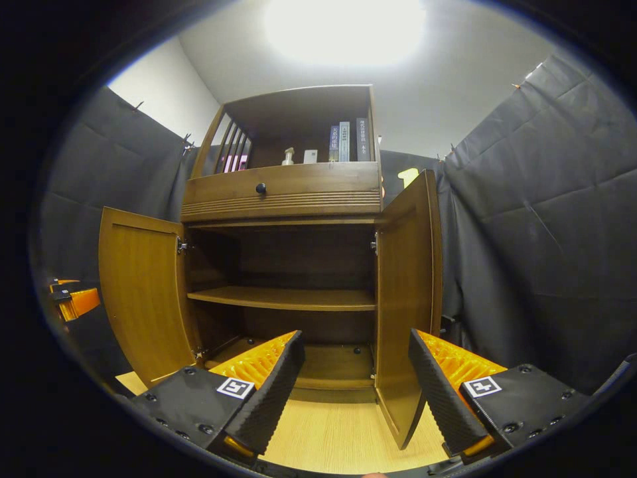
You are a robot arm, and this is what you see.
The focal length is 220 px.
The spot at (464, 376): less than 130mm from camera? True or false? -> True
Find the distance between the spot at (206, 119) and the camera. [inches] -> 51.3in
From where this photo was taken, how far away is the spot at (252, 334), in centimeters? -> 83.0cm
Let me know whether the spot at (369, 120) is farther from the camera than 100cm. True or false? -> False
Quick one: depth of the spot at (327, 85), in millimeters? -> 575mm
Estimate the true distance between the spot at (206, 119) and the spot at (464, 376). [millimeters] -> 1984mm
